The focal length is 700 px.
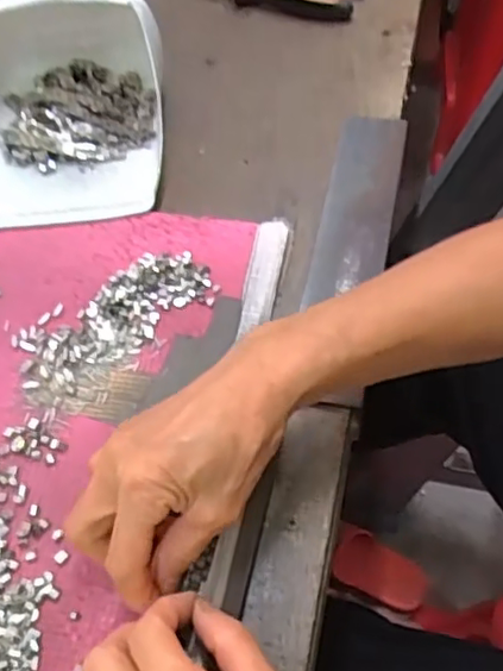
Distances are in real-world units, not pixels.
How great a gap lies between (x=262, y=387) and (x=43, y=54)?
0.409 meters

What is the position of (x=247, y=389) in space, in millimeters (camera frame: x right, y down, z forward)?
(-2, 25, 330)

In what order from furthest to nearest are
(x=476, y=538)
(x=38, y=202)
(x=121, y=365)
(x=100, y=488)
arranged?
1. (x=476, y=538)
2. (x=38, y=202)
3. (x=121, y=365)
4. (x=100, y=488)

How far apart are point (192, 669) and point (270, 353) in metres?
0.141

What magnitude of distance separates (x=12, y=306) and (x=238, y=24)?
0.342 meters

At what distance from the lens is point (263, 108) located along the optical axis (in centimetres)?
57.4

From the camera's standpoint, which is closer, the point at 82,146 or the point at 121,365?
the point at 121,365

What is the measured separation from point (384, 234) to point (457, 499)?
69.9 cm

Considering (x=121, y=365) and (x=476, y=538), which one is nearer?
(x=121, y=365)

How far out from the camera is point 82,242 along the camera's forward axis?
1.616 feet

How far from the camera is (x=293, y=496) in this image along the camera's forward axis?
0.396 metres

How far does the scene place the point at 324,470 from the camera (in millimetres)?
403

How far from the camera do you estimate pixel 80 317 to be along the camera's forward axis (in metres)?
0.456

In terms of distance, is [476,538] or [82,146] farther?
[476,538]

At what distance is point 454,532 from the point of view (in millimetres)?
1060

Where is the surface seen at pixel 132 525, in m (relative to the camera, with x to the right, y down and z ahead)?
(-0.053, 0.085, 0.314)

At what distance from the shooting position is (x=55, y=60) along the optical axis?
0.597m

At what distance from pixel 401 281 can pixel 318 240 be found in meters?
0.135

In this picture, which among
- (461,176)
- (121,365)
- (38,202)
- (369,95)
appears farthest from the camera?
(461,176)

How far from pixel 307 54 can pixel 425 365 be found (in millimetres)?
344

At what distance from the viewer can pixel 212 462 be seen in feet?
1.041

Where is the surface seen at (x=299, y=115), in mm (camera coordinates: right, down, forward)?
(38, -174, 562)

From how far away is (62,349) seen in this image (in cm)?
44.2
